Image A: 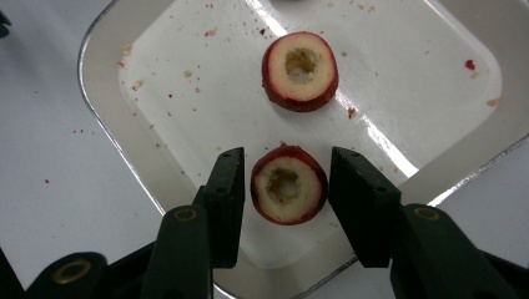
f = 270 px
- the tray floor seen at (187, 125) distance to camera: 5.2 inches
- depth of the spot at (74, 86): 5.9 inches
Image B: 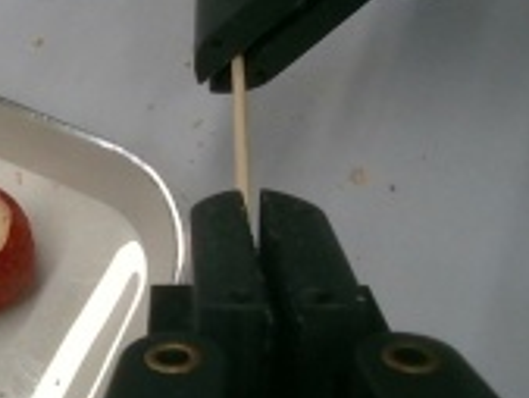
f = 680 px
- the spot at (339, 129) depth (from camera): 7.6 inches
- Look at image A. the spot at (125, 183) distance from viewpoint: 5.6 inches
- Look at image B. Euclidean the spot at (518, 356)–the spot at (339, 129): 2.9 inches
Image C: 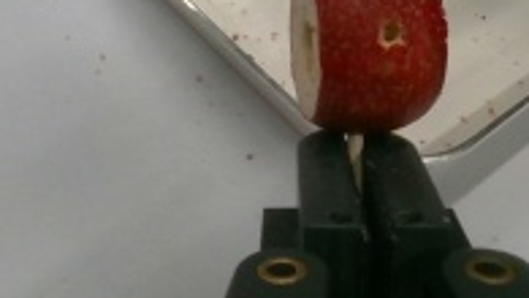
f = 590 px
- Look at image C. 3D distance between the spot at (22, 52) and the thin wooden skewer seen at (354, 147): 5.0 inches
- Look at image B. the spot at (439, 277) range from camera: 6.9 inches
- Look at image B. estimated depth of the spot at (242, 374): 3.0 inches
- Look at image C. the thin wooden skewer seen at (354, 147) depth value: 3.8 inches
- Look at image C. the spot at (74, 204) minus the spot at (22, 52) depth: -1.2 inches
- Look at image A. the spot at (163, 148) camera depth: 5.3 inches
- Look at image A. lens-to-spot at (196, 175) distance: 5.1 inches
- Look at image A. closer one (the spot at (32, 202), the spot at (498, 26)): the spot at (498, 26)
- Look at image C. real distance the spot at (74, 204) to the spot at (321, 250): 3.7 inches
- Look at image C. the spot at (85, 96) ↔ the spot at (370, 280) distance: 4.7 inches
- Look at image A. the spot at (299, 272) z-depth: 4.4 inches
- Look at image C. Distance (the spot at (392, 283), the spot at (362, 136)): 1.2 inches
